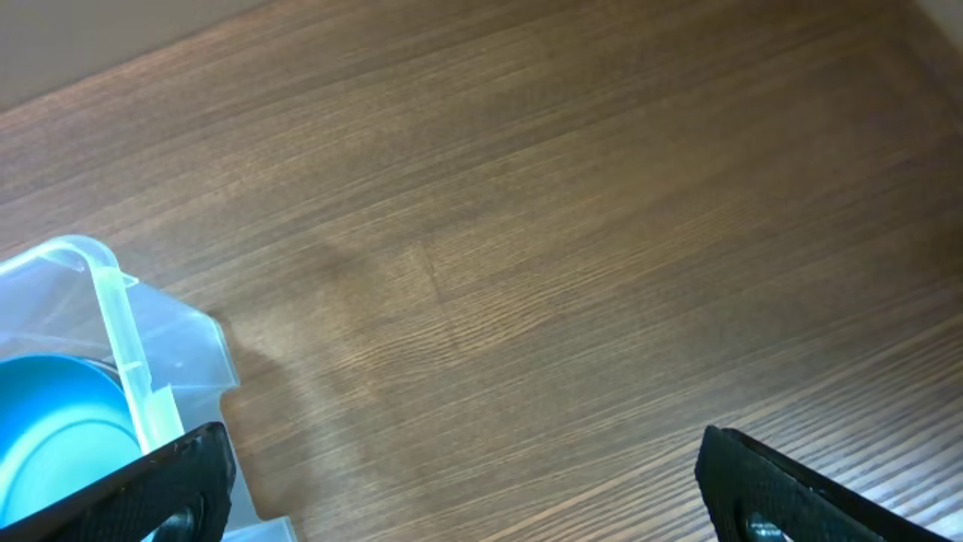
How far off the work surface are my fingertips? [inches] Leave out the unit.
10.8
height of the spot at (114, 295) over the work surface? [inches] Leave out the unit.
5.3
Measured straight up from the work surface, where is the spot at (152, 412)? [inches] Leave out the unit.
5.1
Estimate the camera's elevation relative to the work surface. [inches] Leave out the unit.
14.7
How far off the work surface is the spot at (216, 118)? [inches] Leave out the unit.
0.0
